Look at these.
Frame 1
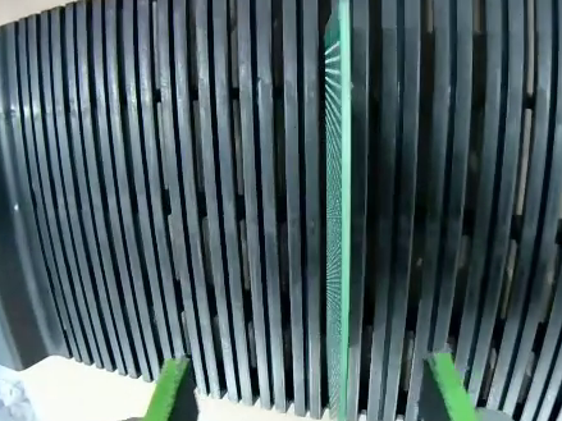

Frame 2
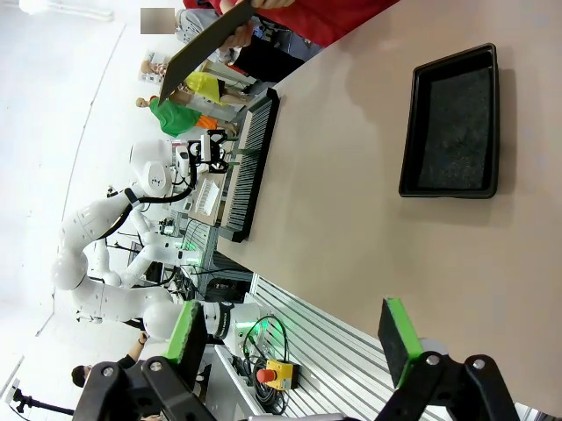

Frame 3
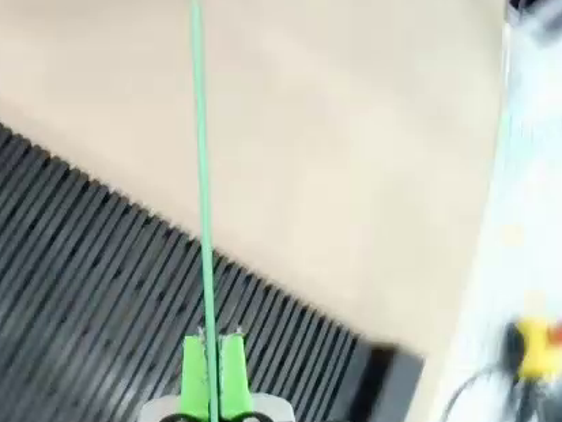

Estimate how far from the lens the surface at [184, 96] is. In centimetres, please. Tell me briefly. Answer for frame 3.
The surface at [184, 96] sits about 38 cm away.

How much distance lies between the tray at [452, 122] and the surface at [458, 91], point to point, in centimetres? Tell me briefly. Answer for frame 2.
Close to 4 cm.

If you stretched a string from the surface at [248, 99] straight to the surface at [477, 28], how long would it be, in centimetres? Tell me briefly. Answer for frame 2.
About 447 cm, straight-line.

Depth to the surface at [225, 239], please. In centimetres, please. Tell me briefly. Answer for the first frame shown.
Depth: 17 cm.

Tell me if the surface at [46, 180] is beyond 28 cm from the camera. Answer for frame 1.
No.

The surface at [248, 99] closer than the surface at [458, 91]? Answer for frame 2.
No.

